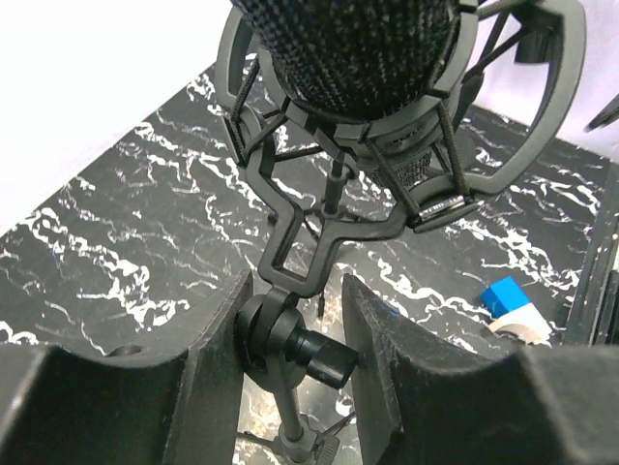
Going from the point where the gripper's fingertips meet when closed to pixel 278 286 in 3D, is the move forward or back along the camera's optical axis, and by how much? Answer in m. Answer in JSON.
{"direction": "back", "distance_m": 0.020}

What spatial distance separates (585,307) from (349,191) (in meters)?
0.351

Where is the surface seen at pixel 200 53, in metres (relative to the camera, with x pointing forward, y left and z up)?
(0.694, 0.188, 0.335)

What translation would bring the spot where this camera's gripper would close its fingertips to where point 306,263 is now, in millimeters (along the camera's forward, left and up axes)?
(364, -7, -20)

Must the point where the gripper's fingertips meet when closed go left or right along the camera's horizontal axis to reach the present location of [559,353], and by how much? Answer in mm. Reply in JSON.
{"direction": "right", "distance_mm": 25}

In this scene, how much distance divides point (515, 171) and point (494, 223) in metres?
0.517

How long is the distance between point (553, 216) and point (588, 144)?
0.607 ft

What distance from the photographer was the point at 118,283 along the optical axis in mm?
492

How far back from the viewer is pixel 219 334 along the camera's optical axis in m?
0.085

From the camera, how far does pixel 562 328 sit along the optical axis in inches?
18.71

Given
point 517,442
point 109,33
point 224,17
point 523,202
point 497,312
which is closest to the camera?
point 517,442

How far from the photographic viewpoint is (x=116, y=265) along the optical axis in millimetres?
504

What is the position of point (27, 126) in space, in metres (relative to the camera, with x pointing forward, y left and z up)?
(0.491, 0.360, 0.143)

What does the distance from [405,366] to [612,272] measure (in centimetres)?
63.8

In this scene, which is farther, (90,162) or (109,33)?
(90,162)

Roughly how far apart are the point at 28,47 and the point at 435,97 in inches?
21.51

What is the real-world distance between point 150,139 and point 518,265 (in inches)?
23.38

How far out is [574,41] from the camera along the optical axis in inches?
3.46

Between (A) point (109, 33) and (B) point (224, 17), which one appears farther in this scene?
(B) point (224, 17)

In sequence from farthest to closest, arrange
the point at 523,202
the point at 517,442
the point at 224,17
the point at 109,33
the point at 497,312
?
1. the point at 224,17
2. the point at 523,202
3. the point at 109,33
4. the point at 497,312
5. the point at 517,442

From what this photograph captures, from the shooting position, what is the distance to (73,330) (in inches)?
18.05

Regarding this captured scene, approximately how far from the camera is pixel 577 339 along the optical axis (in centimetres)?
47.0

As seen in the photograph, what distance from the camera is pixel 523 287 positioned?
50.3cm

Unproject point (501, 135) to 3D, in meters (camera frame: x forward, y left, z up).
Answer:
(0.647, -0.343, 0.173)

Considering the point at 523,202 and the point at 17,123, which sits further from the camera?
the point at 523,202

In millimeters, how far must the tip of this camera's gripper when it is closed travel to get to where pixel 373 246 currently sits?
393

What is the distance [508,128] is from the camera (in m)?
0.655
